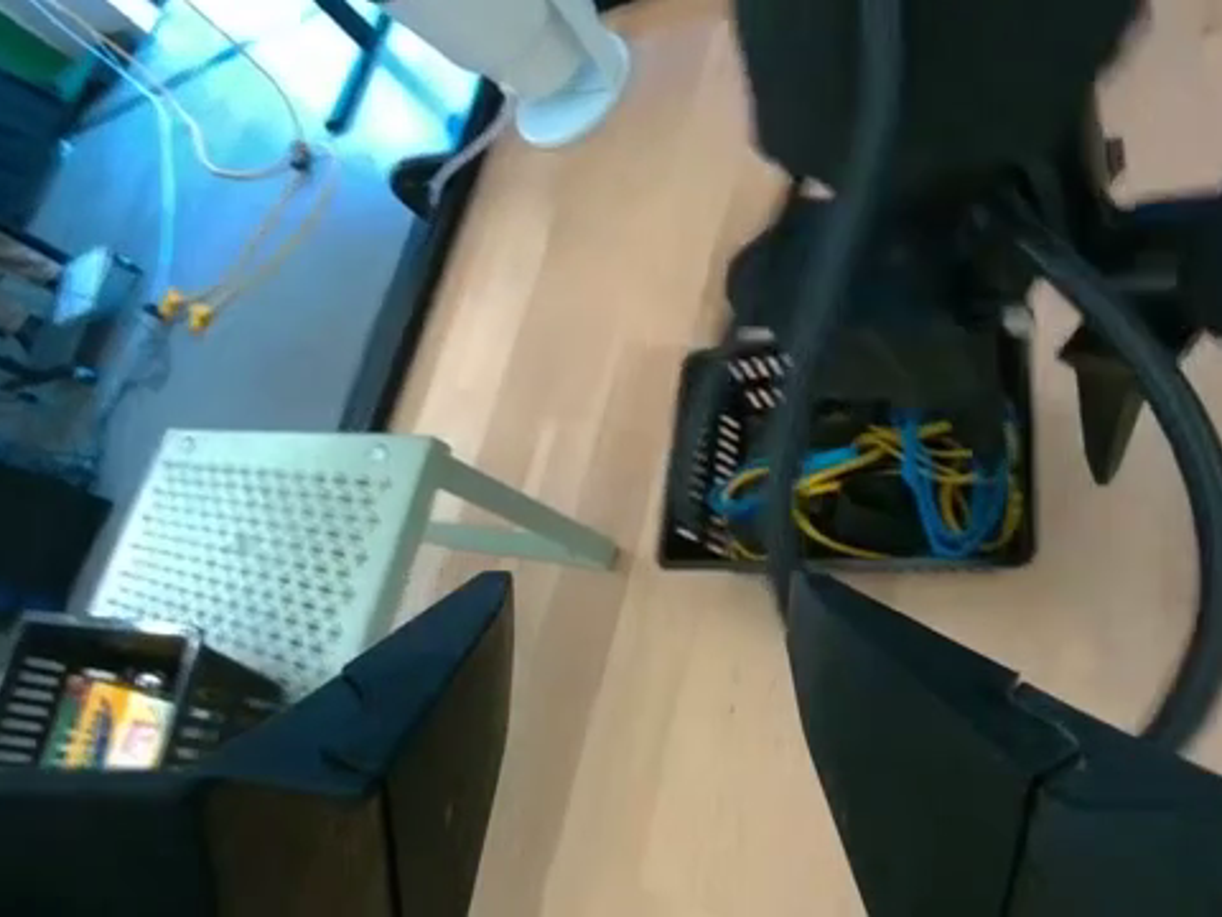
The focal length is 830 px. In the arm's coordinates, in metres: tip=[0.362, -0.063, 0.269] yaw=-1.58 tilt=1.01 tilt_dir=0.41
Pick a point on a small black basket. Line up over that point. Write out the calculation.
Small black basket: pixel (693, 548)
Where the gripper would land: (993, 831)
Error right in the picture ≈ -0.095 m
Error up in the picture ≈ 0.124 m
Picture right, in the arm's axes = (cos(yaw), sin(yaw)) = (cos(-1.58), sin(-1.58)) = (-0.009, -1.000)
Picture up, in the arm's axes = (-sin(yaw), cos(yaw)) = (1.000, -0.009)
Move = error right * picture right + error up * picture up = -0.095 * (-0.009, -1.000) + 0.124 * (1.000, -0.009) = (0.125, 0.094) m
Target = tip + move = (0.362, -0.063) + (0.125, 0.094) = (0.487, 0.031) m
Length of the move = sqrt(0.125^2 + 0.094^2) = 0.156 m
Lined up before the move (within 0.02 m)? 0.156 >= 0.02, so no
